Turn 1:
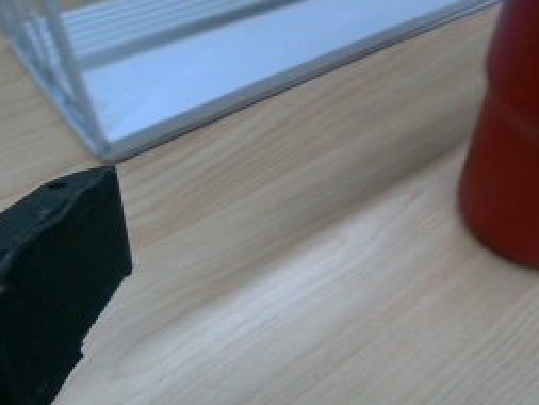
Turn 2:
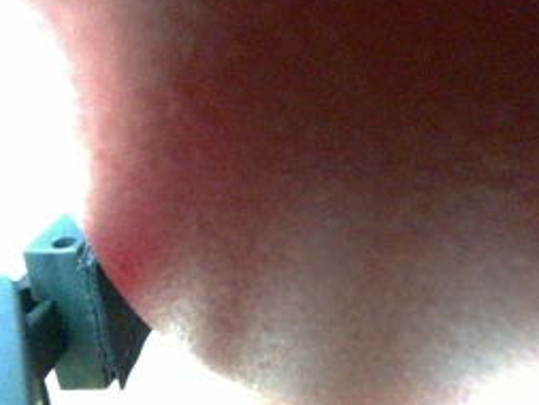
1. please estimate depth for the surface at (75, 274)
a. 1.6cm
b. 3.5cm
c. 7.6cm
c
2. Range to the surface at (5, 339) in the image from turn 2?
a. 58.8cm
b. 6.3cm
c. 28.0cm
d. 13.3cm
b
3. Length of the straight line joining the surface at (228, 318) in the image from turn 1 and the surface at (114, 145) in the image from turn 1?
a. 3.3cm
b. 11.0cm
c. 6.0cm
b
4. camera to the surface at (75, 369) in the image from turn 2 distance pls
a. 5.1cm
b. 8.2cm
b
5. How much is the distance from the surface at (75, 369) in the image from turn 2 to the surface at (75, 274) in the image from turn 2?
1.8cm
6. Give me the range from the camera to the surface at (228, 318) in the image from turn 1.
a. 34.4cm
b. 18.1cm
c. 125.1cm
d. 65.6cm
b
